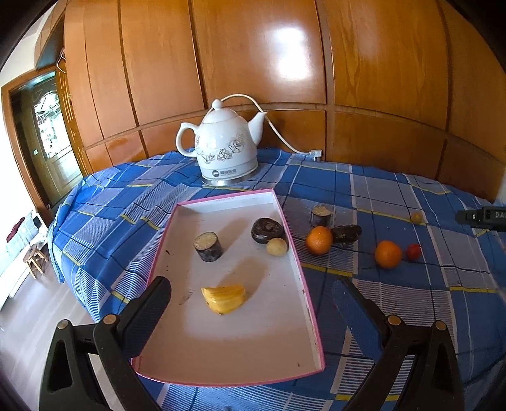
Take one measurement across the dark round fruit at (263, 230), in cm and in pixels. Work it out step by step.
Actual size ~ 4.5 cm
Endpoints: (251, 235), (280, 224)
Apparent size = sqrt((280 - 251)**2 + (235 - 224)**2) = 31 px
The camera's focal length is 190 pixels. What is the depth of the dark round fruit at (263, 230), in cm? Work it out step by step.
Depth = focal length * actual size / apparent size = 190 * 4.5 / 31 = 27.6 cm
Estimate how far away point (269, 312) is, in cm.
20.1
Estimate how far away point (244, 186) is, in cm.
42.9
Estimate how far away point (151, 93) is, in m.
0.565
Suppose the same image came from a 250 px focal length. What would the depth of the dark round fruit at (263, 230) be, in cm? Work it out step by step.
Depth = focal length * actual size / apparent size = 250 * 4.5 / 31 = 36.3 cm
